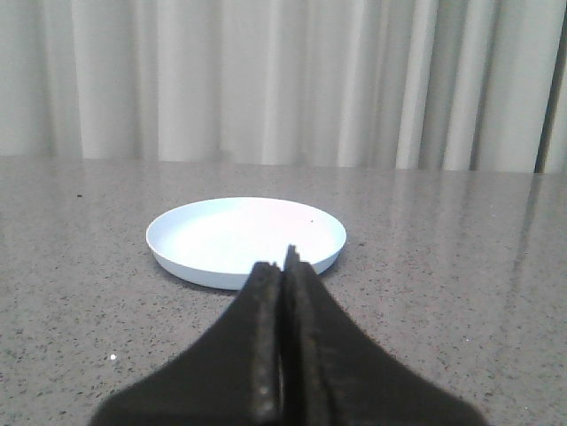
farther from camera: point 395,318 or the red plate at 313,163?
I can't answer that: there isn't a red plate in the photo.

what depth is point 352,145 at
75.3cm

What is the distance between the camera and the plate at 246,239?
43.7cm

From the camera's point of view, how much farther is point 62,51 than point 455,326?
41.5cm

